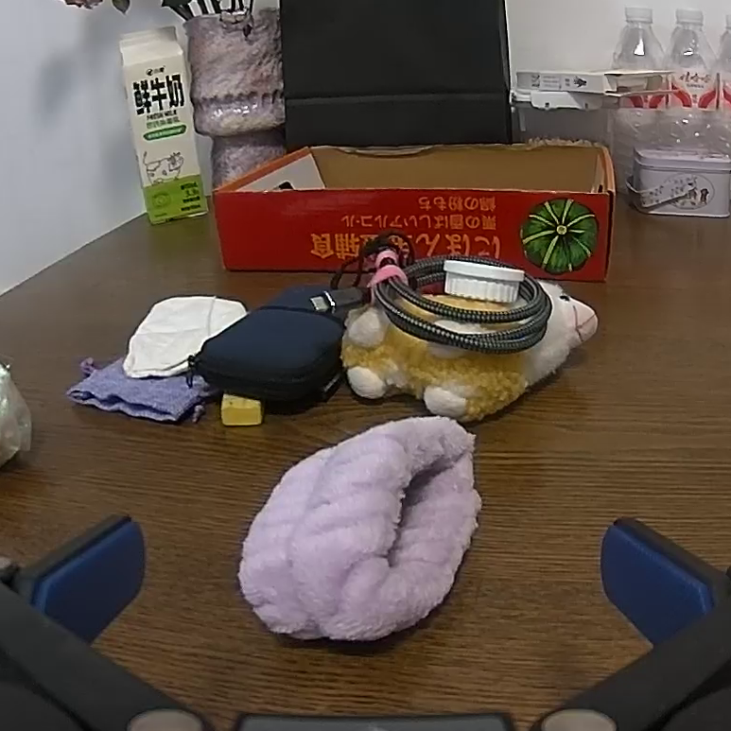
<question>Suppose the fingers open to 100 millimetres. Is the fluffy lilac towel @ column 355, row 548 too wide to slip between them?
1: No
2: Yes</question>
<answer>1: No</answer>
<question>Seen in the photo, is the fluffy lilac towel @ column 355, row 548 positioned left or right of the white cloth @ column 176, row 325?
1: left
2: right</question>
<answer>2: right</answer>
<question>Which is it in the photo: is the fluffy lilac towel @ column 355, row 548 up or down from the plush toy @ column 465, row 385?
1: up
2: down</question>
<answer>2: down</answer>
<question>Does moving the fluffy lilac towel @ column 355, row 548 to where the white cloth @ column 176, row 325 is mean moving it farther from the camera or closer to the camera?
1: closer
2: farther</question>
<answer>2: farther</answer>
<question>Direction check: does moving the plush toy @ column 465, row 385 to the white cloth @ column 176, row 325 mean going left or right in the image?
1: left
2: right</question>
<answer>1: left</answer>
<question>How does the fluffy lilac towel @ column 355, row 548 compare with the plush toy @ column 465, row 385 in distance from the camera? Pick farther or closer.
1: farther
2: closer</question>
<answer>2: closer</answer>
